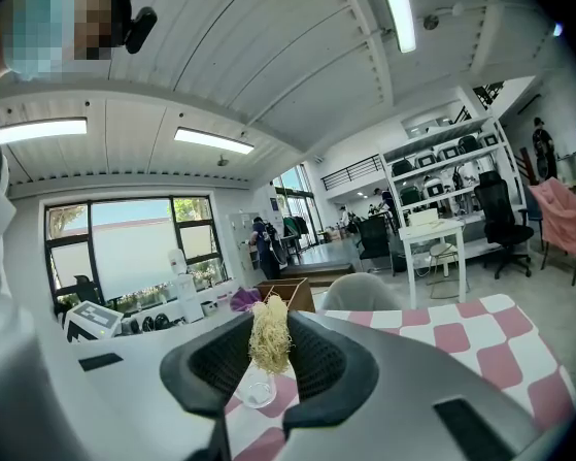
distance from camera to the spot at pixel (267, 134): 2235 millimeters
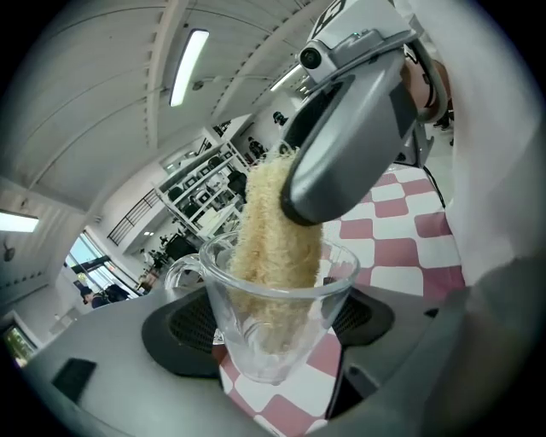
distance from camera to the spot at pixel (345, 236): 300 millimeters
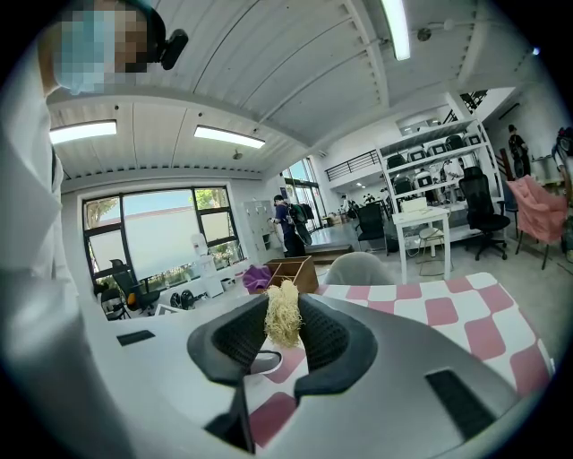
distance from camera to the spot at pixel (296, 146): 3073 millimeters
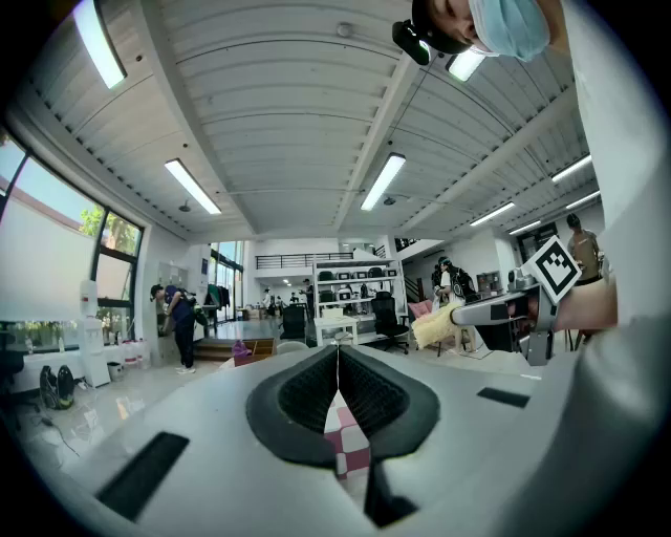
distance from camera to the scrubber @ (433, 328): 201 millimeters
